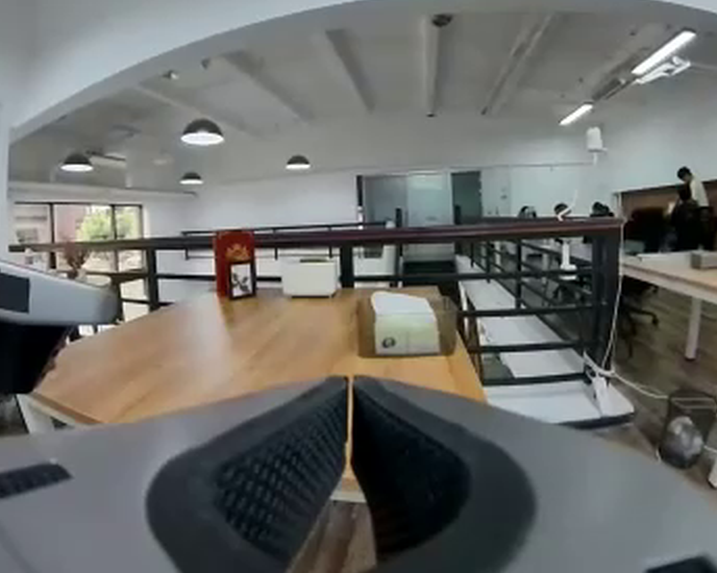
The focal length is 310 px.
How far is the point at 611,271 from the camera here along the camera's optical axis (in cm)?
132.7

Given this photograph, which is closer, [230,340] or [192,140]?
[230,340]

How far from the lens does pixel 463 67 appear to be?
14.593 ft

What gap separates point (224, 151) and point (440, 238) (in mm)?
7266

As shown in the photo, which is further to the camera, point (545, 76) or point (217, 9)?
point (545, 76)

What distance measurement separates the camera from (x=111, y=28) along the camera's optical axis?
4.870 ft

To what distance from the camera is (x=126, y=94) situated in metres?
4.119

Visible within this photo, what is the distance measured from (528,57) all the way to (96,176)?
843.6 cm

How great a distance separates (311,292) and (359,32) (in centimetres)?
425.0

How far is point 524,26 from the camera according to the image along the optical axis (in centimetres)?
312.0

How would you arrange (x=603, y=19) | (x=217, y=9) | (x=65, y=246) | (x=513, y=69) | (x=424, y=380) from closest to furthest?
(x=424, y=380) → (x=217, y=9) → (x=65, y=246) → (x=603, y=19) → (x=513, y=69)

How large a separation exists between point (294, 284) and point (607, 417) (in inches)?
65.00

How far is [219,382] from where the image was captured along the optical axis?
0.601m

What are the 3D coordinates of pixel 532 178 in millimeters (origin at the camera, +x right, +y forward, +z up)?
(3647, 5816, 2115)

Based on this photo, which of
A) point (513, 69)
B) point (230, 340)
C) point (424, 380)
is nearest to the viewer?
point (424, 380)

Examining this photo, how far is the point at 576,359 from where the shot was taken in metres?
1.870

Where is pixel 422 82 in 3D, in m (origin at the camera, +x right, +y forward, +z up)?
(1.257, 5.098, 3.809)

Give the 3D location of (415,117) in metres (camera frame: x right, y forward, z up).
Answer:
(1.315, 6.254, 3.688)

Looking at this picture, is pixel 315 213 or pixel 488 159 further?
pixel 315 213

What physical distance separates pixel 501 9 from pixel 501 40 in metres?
3.382

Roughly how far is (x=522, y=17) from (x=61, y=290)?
5042mm

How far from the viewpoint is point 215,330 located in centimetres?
89.3

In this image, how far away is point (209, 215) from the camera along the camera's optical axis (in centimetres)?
735.0
